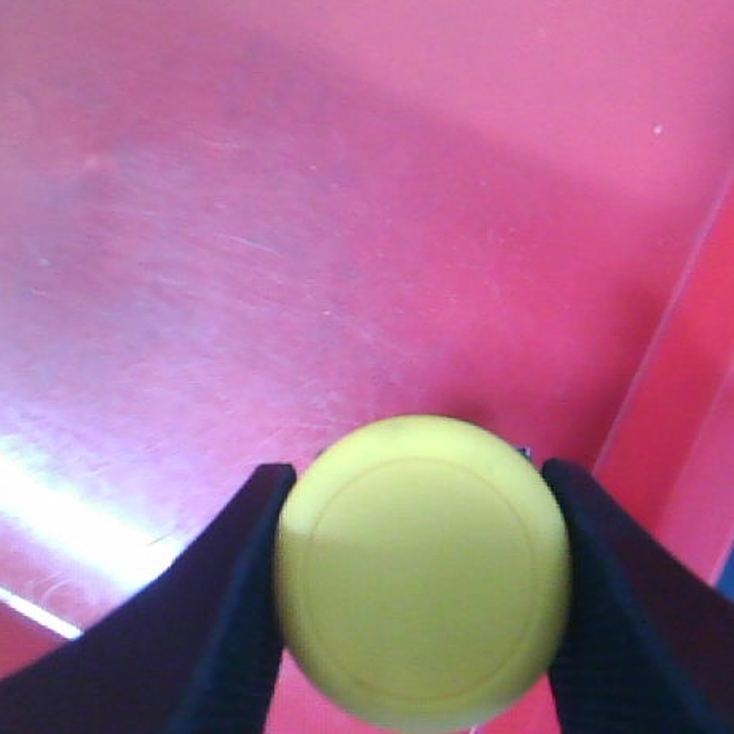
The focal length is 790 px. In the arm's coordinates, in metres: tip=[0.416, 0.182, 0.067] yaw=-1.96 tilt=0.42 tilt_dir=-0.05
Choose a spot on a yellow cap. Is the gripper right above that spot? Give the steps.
Yellow cap: at (423, 562)
Going straight down, the gripper lands at: (416, 522)
Error right in the picture ~ 0.003 m
Error up in the picture ~ 0.000 m
Picture right, in the arm's axes = (cos(yaw), sin(yaw)) = (cos(-1.96), sin(-1.96)) = (-0.379, -0.925)
Picture up, in the arm's axes = (-sin(yaw), cos(yaw)) = (0.925, -0.379)
Move = error right * picture right + error up * picture up = 0.003 * (-0.379, -0.925) + 0.000 * (0.925, -0.379) = (-0.001, -0.003) m
New position = tip + move = (0.416, 0.182) + (-0.001, -0.003) = (0.415, 0.179) m
Distance to move = sqrt((-0.001)**2 + (-0.003)**2) = 0.003 m
Lined up (within 0.02 m)? 0.003 < 0.02, so yes
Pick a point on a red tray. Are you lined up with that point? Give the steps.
Red tray: at (238, 216)
Going straight down, the gripper lands at: (416, 522)
Error right in the picture ~ -0.057 m
Error up in the picture ~ 0.060 m
Picture right, in the arm's axes = (cos(yaw), sin(yaw)) = (cos(-1.96), sin(-1.96)) = (-0.379, -0.925)
Picture up, in the arm's axes = (-sin(yaw), cos(yaw)) = (0.925, -0.379)
Move = error right * picture right + error up * picture up = -0.057 * (-0.379, -0.925) + 0.060 * (0.925, -0.379) = (0.077, 0.030) m
New position = tip + move = (0.416, 0.182) + (0.077, 0.030) = (0.493, 0.212) m
Distance to move = sqrt(0.077**2 + 0.030**2) = 0.083 m
Lined up (within 0.02 m)? 0.083 >= 0.02, so no
